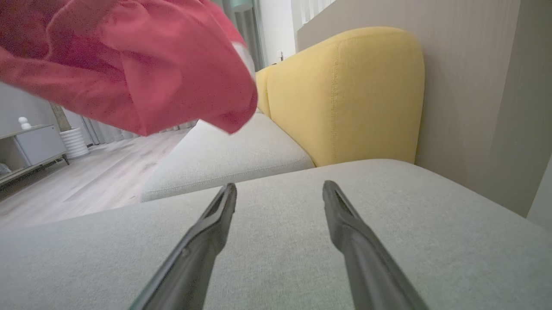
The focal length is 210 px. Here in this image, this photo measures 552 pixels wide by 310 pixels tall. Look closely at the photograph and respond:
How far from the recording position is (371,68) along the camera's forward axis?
0.543 metres

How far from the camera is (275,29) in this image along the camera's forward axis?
2.213 metres

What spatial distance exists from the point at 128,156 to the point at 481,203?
2.929 meters

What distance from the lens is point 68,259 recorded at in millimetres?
301

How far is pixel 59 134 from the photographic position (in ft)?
7.715

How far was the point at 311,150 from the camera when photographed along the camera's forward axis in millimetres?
745

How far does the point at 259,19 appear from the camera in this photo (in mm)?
2934

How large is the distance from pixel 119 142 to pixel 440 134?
13.056 ft

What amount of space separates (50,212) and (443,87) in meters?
2.179

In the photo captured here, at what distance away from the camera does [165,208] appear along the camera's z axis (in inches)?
16.10

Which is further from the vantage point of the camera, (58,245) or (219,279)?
(58,245)

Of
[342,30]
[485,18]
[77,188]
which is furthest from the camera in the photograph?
[77,188]

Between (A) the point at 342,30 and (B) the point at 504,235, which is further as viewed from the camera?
(A) the point at 342,30

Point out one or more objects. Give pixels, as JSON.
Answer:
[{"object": "garment", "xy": [129, 69]}]

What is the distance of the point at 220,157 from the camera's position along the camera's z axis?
27.85 inches

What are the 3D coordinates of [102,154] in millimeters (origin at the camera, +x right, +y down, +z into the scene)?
(-2248, -234, 2707)

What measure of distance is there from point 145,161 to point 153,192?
5.860 ft

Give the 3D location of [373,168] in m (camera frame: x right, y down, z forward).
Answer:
(0.215, -0.009, 0.472)
